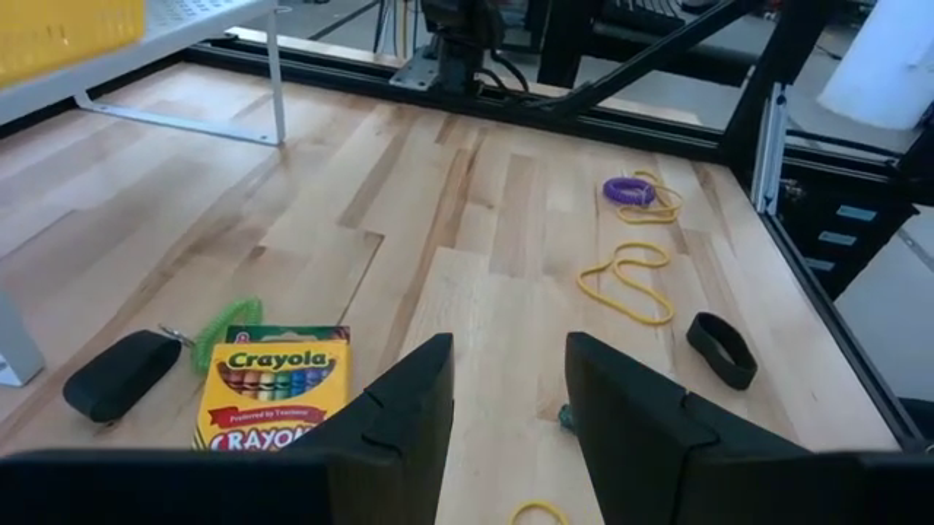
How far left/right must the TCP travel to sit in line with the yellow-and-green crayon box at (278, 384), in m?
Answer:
Around 0.112 metres left.
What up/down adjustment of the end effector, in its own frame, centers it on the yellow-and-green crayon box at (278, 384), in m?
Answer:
For the arm to point straight at the yellow-and-green crayon box at (278, 384), its up/down shift in the gripper's own frame is 0.087 metres down.
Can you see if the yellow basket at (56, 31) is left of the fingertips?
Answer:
Yes.
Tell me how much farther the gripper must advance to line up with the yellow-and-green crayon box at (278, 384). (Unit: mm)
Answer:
The yellow-and-green crayon box at (278, 384) is 115 millimetres ahead.
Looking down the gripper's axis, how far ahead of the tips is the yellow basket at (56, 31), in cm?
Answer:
Roughly 14.8 centimetres.
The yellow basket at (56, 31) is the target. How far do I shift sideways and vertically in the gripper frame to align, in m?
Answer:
The sideways and vertical offset from the gripper's axis to the yellow basket at (56, 31) is 0.205 metres left and 0.085 metres up.
